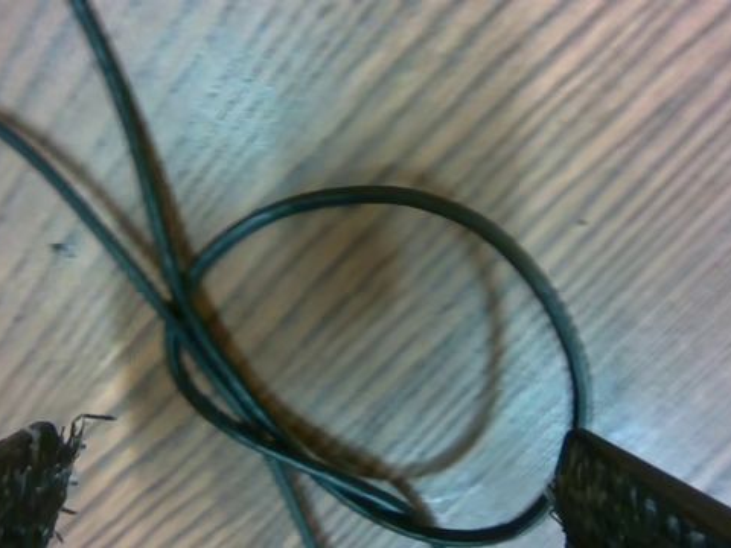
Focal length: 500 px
I want to know how far the surface at (369,454) is from the surface at (178,334).
Approx. 7.0 centimeters
I'd like the distance from the camera to the surface at (207,81).
Approx. 12.9 centimeters
Could you estimate how far the surface at (369,454) is from the camera?
Approx. 15.7 centimeters
What depth would a depth sensor at the camera report for the surface at (351,463)?
Approx. 15.7 centimeters
How far is the surface at (223,497) beyond the surface at (181,105) as seen from the camera?
Approx. 2.6 centimeters
